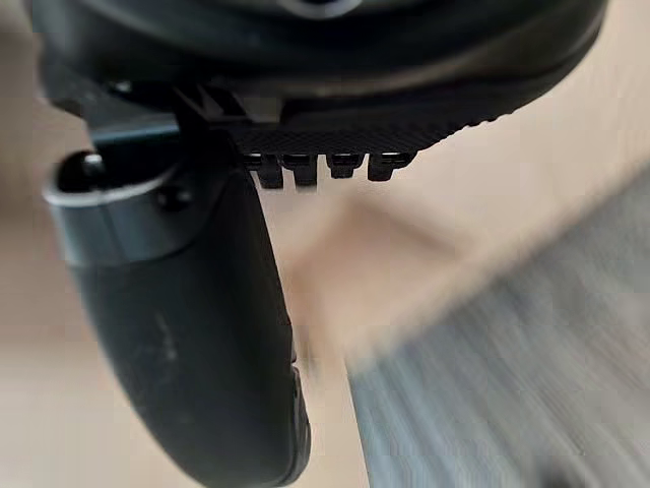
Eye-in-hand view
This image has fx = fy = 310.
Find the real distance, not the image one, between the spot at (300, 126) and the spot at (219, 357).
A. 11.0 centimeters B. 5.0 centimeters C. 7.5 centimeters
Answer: B. 5.0 centimeters
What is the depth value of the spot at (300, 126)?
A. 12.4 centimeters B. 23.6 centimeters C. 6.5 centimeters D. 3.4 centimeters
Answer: C. 6.5 centimeters
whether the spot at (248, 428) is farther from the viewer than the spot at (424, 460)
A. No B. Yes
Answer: A. No
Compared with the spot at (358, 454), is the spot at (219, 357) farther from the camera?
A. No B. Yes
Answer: A. No
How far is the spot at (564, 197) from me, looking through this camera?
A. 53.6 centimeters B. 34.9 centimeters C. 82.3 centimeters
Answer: A. 53.6 centimeters
